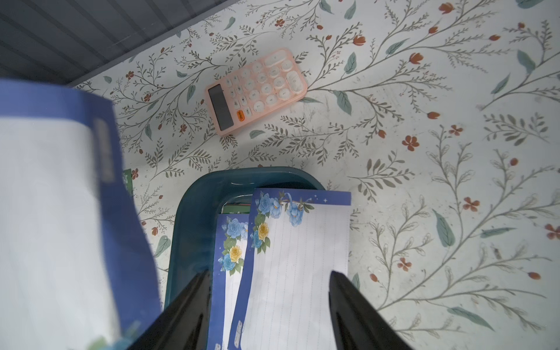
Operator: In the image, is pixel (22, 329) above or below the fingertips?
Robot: Pixel (22, 329) appears below the fingertips in the image.
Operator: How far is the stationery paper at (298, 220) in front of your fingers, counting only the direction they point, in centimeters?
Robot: Along the gripper's pointing direction, the stationery paper at (298, 220) lies ahead of the fingertips by 9.0 cm.
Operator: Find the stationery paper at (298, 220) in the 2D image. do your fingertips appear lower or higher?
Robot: The fingertips are lower in the 2D image.
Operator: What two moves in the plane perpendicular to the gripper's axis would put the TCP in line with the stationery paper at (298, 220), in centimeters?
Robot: To center the stationery paper at (298, 220) on the tool axis, the gripper moves 2.5 cm right and 3.8 cm down.
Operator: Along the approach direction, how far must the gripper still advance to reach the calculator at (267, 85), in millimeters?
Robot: Along where the gripper points, the separation between its tips and the calculator at (267, 85) is 240 mm.
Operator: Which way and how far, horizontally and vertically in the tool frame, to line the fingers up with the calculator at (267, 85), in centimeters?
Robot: Aligning the claw with the calculator at (267, 85) in gripper coordinates takes 0.9 cm left and 6.5 cm up.
